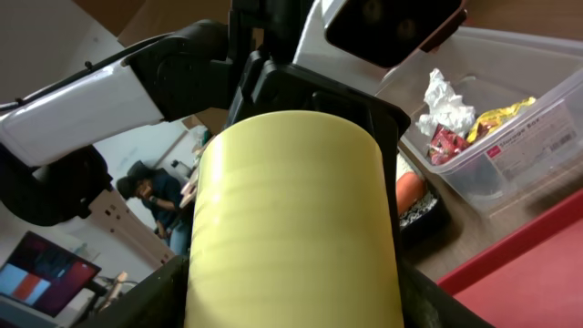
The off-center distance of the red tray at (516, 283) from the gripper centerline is 22 cm right.
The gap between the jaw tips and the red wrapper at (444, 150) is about 40 cm.
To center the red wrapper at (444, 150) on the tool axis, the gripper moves 22 cm right and 9 cm down.
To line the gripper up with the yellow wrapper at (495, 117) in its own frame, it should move 27 cm right and 3 cm down.
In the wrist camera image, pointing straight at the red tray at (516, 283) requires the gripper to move down.
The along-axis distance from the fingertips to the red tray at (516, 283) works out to 14 cm.
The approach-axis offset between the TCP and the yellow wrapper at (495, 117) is 30 cm.
